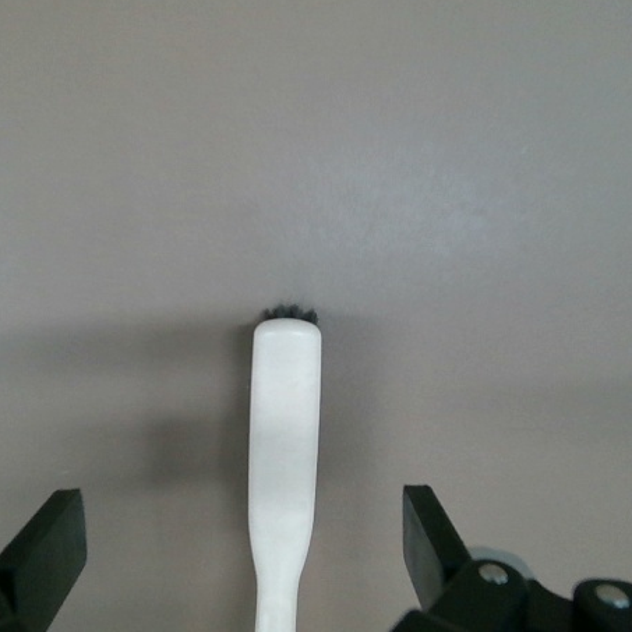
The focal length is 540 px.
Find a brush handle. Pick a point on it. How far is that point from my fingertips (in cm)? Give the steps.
Where the fingertips would meet: at (244, 496), depth ≈ 16.4 cm
Brush handle: at (283, 435), depth ≈ 29.8 cm
Forward = object depth − fingertip depth = 29.8 − 16.4 = 13.4 cm
Right of the fingertips ≈ 1.3 cm
Down from the fingertips ≈ 1.6 cm
Straight-line distance = √(forward² + right² + down²) = √(13.4² + 1.3² + 1.6²) = 13.6 cm
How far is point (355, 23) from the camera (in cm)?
33.5
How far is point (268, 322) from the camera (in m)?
0.306
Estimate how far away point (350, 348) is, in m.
0.346
